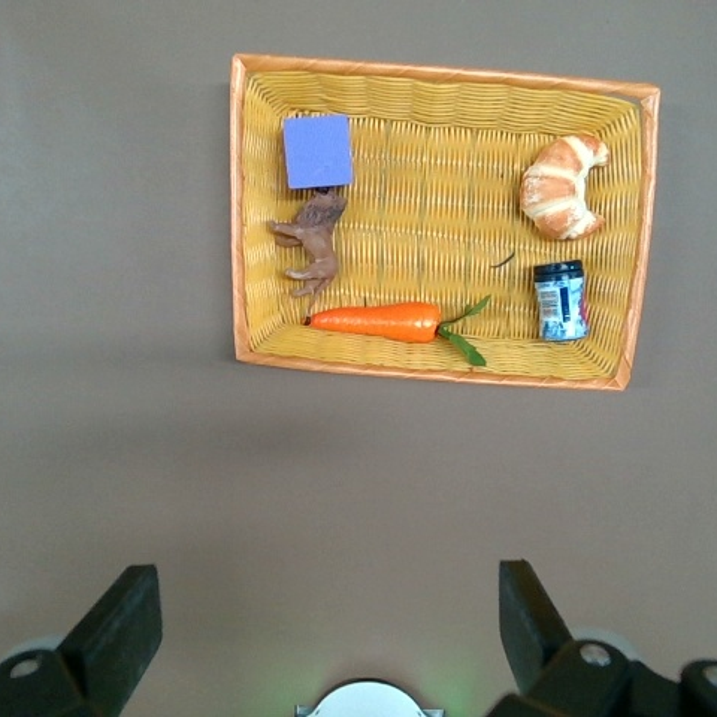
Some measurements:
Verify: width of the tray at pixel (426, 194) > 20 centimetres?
yep
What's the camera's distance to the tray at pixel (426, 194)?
approx. 59.6 centimetres
